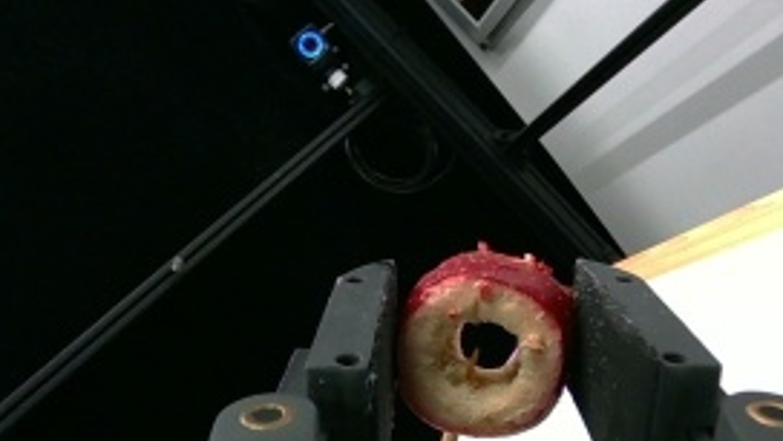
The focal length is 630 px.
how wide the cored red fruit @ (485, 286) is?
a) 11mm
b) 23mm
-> b
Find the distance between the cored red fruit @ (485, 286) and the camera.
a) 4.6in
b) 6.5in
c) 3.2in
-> c
